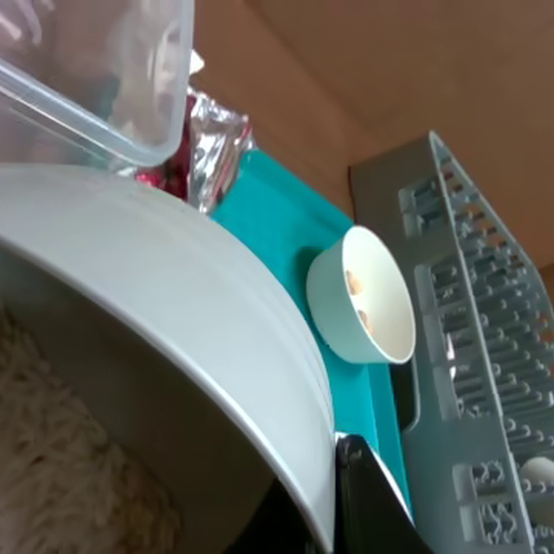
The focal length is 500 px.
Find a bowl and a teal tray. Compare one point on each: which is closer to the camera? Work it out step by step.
Bowl: at (376, 302), depth ≈ 47.4 cm
Teal tray: at (276, 214), depth ≈ 41.8 cm
Depths: 41.8 < 47.4
Answer: teal tray
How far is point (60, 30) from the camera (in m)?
0.280
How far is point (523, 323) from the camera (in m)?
0.882
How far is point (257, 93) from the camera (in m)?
0.473
